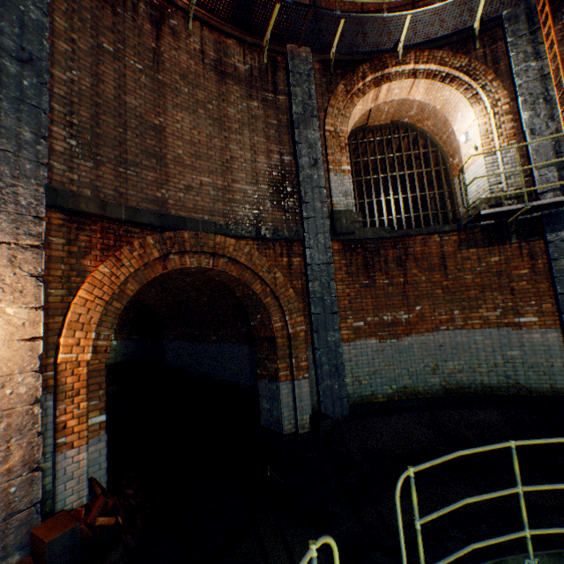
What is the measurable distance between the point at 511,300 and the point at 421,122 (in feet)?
22.6

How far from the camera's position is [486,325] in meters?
6.68

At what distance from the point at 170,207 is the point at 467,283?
6.96 meters

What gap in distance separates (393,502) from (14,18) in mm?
8564

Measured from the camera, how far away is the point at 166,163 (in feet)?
17.9

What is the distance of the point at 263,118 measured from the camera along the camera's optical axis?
6938mm

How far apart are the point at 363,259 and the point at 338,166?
8.07 feet

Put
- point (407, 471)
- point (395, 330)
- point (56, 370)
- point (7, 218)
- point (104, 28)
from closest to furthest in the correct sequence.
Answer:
1. point (407, 471)
2. point (7, 218)
3. point (56, 370)
4. point (104, 28)
5. point (395, 330)

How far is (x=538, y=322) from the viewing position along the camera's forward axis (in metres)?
6.36

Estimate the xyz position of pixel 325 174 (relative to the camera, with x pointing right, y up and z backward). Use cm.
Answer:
(112, 278, -727)

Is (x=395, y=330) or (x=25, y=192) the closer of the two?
(x=25, y=192)

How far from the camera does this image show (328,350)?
21.1ft

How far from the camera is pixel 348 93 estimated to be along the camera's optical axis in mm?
7531

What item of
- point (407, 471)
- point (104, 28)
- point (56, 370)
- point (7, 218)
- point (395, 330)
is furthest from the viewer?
point (395, 330)

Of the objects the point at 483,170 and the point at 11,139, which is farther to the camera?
the point at 483,170

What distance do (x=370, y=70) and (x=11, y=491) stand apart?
10.7 m

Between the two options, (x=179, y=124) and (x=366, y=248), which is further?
(x=366, y=248)

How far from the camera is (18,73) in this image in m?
3.68

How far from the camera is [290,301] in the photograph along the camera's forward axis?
6367 millimetres

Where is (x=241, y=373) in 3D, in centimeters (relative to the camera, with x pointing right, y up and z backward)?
(-128, -286, -884)

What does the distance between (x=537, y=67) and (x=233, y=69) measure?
7059 millimetres

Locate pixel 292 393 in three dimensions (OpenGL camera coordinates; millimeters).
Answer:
(225, -2480, -6273)

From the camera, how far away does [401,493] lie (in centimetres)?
441
